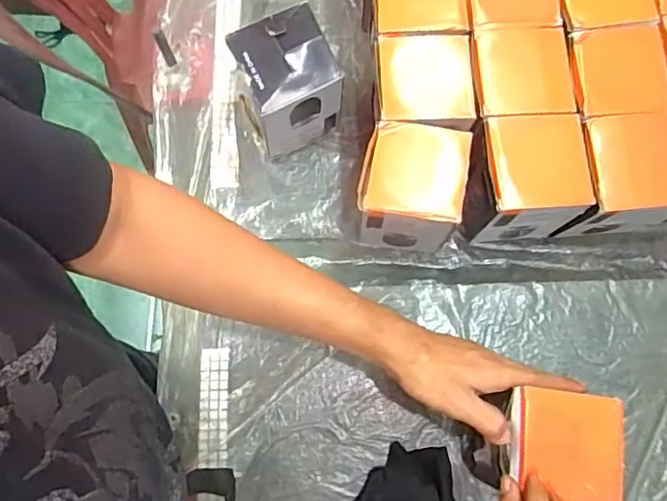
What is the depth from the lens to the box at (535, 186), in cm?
56.7
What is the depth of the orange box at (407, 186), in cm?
56.3
